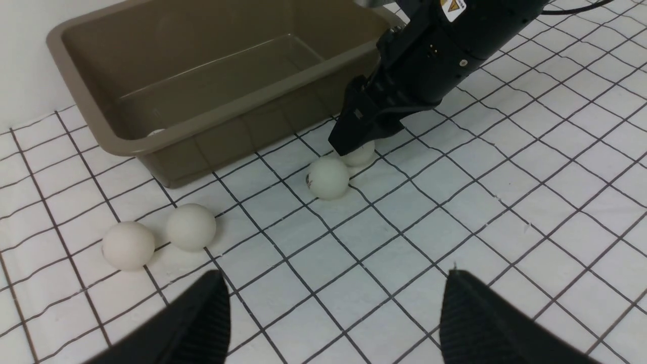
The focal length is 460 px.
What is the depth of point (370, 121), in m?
0.351
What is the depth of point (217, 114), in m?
0.366
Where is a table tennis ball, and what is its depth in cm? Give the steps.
Pixel: (129, 239)
Endpoints: (128, 222), (128, 270)
Span in the image = 270 − 222 = 48 px
Physical span ≈ 3.8 cm
Distance = focal length × physical span ÷ span in the image = 460 × 3.8 ÷ 48 = 36.4 cm
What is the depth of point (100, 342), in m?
0.342
